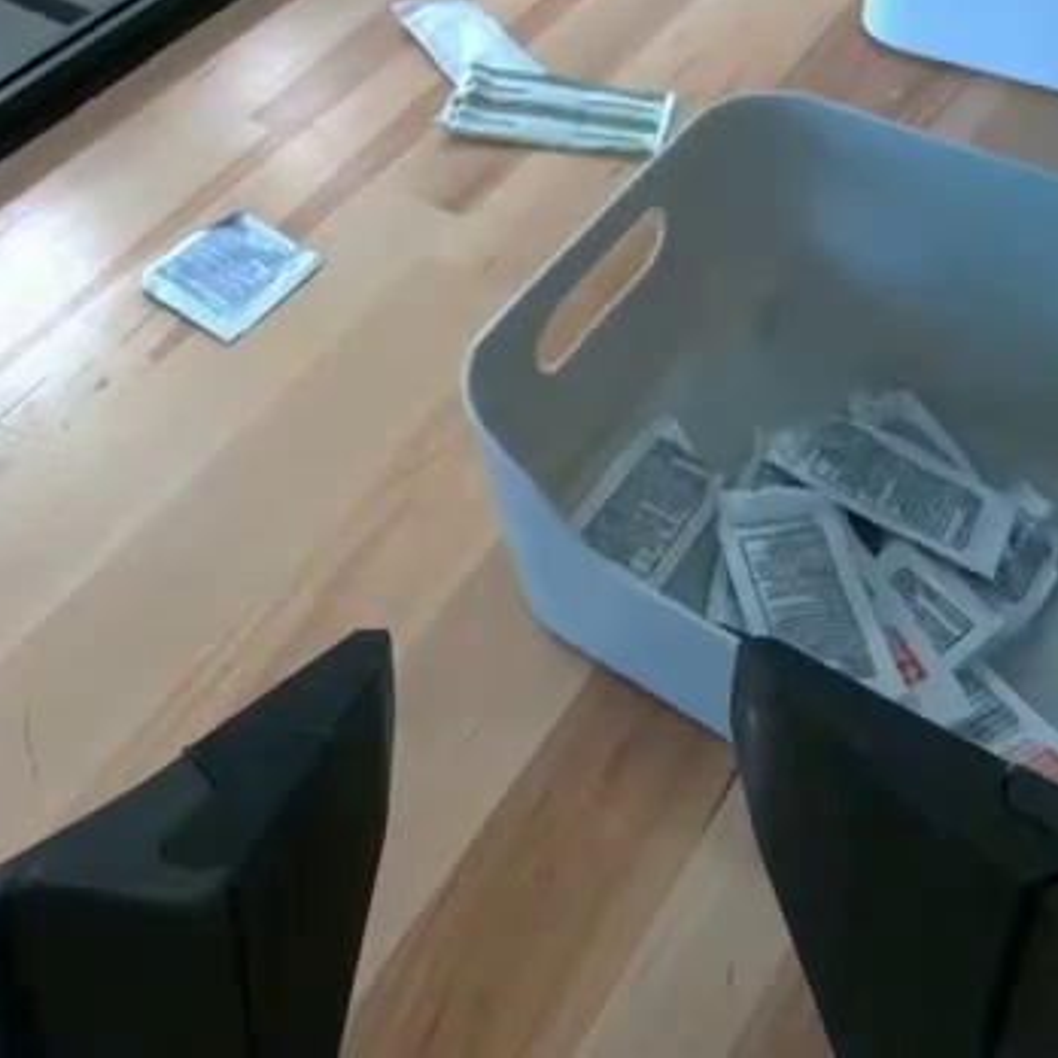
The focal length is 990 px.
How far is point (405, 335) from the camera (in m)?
0.329
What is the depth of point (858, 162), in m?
0.256
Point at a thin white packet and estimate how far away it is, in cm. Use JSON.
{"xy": [643, 515], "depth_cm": 27.4}
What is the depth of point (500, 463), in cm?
20.0
